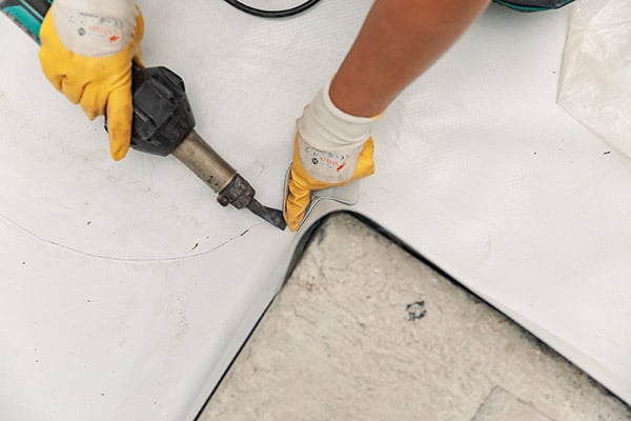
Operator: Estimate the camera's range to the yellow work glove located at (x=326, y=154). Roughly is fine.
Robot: 112 centimeters
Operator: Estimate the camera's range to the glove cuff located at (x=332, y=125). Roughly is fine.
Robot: 108 centimeters
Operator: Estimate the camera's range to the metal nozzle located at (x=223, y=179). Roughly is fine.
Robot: 116 centimeters
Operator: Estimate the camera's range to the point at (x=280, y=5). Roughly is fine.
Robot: 126 centimeters
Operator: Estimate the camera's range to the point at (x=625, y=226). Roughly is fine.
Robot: 127 centimeters
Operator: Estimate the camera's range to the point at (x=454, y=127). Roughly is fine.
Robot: 127 centimeters
